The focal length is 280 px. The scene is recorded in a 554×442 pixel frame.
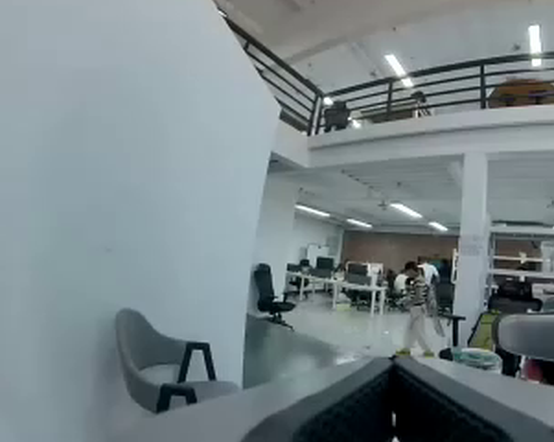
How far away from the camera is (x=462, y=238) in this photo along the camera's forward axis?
2.251 metres

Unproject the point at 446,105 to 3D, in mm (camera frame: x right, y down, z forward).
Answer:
(2079, -1528, 2936)

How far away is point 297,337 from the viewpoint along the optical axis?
3.720 m

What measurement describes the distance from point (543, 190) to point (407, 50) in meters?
4.148

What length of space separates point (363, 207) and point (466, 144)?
336.7cm

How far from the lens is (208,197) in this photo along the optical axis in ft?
5.058

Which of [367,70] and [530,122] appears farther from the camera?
[367,70]

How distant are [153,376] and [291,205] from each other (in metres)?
4.372

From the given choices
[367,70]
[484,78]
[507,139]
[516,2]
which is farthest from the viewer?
[367,70]

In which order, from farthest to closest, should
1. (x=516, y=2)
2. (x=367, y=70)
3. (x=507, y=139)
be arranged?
1. (x=367, y=70)
2. (x=516, y=2)
3. (x=507, y=139)

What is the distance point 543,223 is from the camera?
377.2 centimetres

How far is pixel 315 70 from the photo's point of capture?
6.578 meters

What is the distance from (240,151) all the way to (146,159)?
0.534 meters

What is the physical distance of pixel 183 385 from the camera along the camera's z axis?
37.17 inches

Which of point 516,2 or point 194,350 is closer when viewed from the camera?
point 194,350

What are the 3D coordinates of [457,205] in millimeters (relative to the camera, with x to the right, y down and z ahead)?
(3510, -307, 4686)

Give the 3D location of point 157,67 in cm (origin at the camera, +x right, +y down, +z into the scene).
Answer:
(-61.7, -71.8, 129.7)

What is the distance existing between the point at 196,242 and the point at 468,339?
2103 millimetres

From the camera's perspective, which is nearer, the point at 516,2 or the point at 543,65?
the point at 543,65

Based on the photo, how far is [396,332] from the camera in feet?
13.400

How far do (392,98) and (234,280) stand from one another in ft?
11.110

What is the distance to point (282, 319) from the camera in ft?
15.327

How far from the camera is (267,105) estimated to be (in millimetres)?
1782
